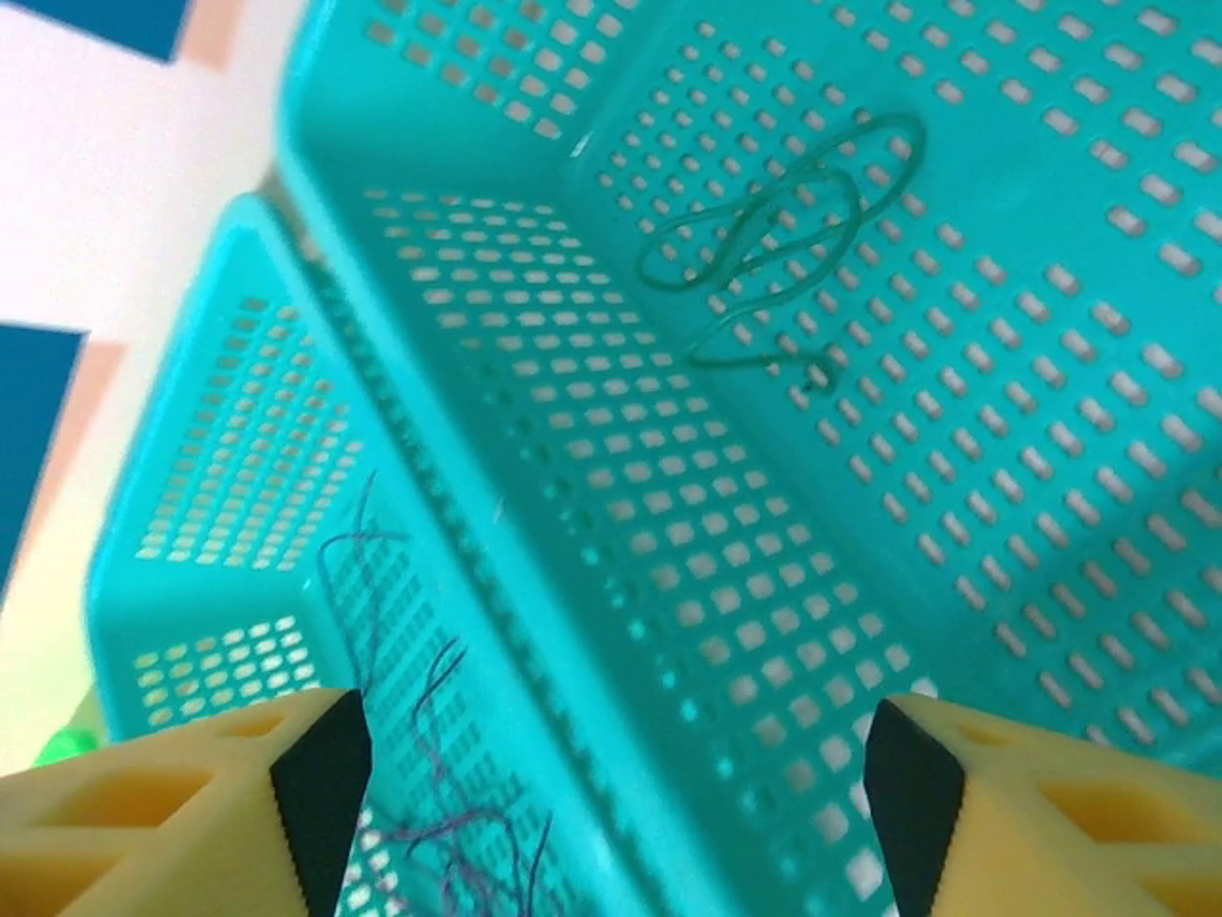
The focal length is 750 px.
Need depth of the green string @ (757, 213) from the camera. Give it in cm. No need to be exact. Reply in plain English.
As far as I can tell, the green string @ (757, 213) is 25 cm from the camera.
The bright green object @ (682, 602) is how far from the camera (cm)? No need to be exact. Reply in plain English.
The depth of the bright green object @ (682, 602) is 18 cm.
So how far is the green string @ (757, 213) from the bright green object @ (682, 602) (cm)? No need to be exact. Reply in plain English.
From the green string @ (757, 213) to the bright green object @ (682, 602) it is 14 cm.
